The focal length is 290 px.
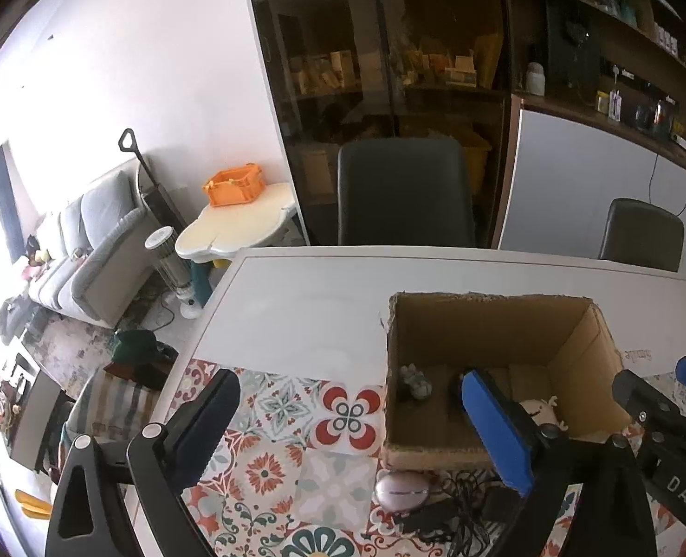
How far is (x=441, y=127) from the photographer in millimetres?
913

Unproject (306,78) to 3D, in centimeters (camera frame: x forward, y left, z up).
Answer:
(86.8, 14.0, 75.0)

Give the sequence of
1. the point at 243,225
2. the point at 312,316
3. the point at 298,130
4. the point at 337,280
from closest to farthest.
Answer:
the point at 312,316
the point at 337,280
the point at 298,130
the point at 243,225

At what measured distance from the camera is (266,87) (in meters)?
0.845

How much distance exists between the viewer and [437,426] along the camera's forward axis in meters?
0.299

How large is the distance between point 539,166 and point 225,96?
1466mm

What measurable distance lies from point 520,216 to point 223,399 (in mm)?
1090

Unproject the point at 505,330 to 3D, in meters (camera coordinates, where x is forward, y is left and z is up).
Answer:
(0.274, -0.179, -0.056)

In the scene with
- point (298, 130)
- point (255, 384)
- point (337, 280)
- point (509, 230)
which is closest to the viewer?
point (255, 384)

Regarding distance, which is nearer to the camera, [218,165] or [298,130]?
[298,130]

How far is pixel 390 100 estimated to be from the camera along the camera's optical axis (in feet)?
2.831

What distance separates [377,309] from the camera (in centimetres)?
46.1

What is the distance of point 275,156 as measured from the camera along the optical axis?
140.9 cm

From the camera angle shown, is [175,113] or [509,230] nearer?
[509,230]

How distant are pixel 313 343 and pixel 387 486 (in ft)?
0.791

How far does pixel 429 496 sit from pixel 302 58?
1.227m

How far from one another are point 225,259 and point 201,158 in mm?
733

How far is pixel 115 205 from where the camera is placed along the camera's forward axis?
4.837 feet

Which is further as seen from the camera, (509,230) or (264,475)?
(509,230)

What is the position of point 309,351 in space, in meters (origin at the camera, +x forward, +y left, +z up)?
(0.421, 0.051, -0.110)

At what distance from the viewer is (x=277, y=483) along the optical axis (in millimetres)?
281

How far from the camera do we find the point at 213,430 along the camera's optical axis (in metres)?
0.082

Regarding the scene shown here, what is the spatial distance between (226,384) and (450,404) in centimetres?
30.6
